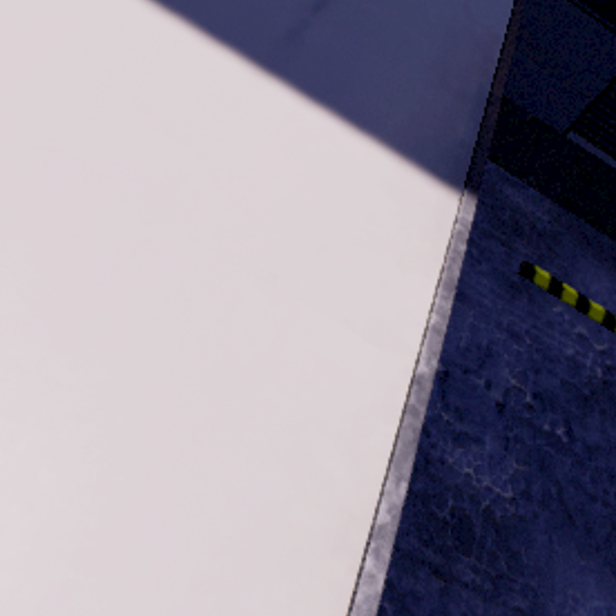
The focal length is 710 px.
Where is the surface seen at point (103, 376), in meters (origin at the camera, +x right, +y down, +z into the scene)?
(-0.45, 0.15, 1.63)

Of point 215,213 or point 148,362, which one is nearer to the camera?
point 148,362

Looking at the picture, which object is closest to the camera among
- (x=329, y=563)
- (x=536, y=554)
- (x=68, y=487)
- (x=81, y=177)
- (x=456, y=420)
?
(x=68, y=487)

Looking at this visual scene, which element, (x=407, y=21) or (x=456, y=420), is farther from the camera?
(x=456, y=420)

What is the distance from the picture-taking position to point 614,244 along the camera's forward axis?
36.7ft

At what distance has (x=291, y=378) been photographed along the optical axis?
1837mm

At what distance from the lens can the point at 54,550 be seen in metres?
1.38

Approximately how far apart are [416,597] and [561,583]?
1.74m

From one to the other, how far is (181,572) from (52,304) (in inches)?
26.4

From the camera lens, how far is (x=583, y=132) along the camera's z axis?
9.75 metres

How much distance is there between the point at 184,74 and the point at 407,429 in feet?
4.53

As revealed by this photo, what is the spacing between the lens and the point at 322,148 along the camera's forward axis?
2474 mm

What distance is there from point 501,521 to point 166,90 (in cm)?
612

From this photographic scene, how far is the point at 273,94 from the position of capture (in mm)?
2537

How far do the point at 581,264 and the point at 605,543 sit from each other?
442cm

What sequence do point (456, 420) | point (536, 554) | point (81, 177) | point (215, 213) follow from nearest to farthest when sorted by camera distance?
point (81, 177)
point (215, 213)
point (536, 554)
point (456, 420)

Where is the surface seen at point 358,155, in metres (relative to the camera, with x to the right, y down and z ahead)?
(0.19, -0.55, 2.54)

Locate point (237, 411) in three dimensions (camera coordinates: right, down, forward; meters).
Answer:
(-0.16, 0.25, 1.71)

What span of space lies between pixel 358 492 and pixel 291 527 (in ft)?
0.68

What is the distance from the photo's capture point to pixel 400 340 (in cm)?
208

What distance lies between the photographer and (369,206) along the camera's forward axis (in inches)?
94.3

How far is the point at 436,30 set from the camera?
3.45 metres

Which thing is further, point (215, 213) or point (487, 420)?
point (487, 420)
